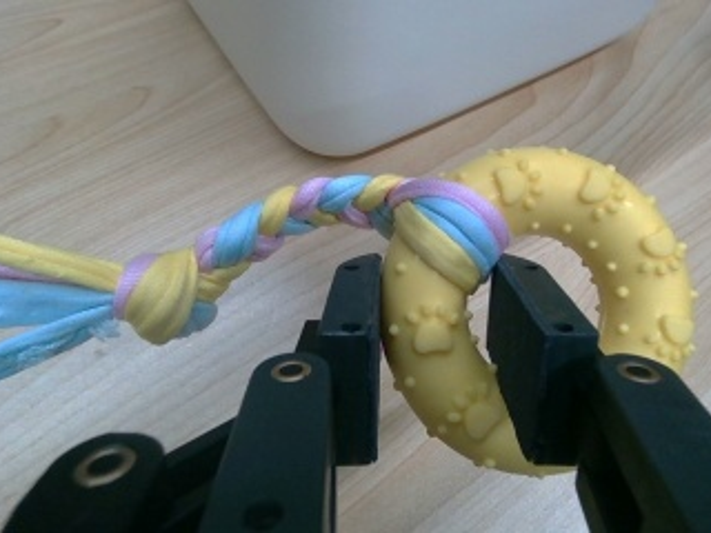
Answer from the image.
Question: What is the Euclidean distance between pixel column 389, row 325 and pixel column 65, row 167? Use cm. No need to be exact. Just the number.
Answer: 20

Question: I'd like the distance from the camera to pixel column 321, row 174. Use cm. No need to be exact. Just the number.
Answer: 23

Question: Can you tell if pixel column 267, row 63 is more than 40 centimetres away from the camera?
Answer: No.

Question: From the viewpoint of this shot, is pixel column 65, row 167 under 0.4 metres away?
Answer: Yes.

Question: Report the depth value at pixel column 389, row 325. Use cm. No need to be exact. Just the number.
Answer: 8

